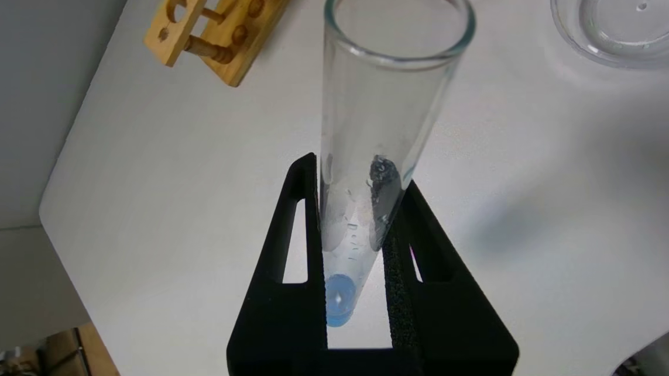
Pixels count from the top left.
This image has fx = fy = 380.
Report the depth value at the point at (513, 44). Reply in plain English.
Measured from the camera, the point at (513, 44) is 255 mm away.
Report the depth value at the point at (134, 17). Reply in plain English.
Measured from the camera, the point at (134, 17) is 442 mm away.
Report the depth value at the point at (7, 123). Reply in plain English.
Measured from the camera, the point at (7, 123) is 456 mm away.
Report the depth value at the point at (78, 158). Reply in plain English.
Measured from the camera, the point at (78, 158) is 515 mm away.
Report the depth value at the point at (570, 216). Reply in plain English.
Measured from the camera, the point at (570, 216) is 243 mm away.
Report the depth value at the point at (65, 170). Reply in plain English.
Measured from the camera, the point at (65, 170) is 533 mm away.
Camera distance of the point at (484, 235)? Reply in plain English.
Measured from the camera, the point at (484, 235) is 267 mm away.
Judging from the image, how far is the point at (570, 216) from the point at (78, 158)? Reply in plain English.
The Euclidean distance from the point at (570, 216) to the point at (78, 158) measures 583 mm.
